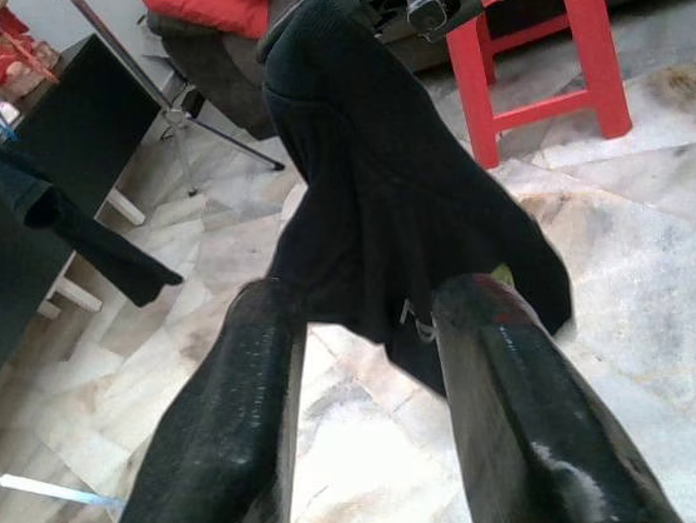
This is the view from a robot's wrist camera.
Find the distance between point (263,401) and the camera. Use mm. Roughly 61mm
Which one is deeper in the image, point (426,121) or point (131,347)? Point (131,347)
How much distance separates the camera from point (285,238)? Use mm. Roughly 318mm
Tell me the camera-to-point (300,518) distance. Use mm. Roughly 879mm
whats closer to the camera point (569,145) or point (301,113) Point (301,113)
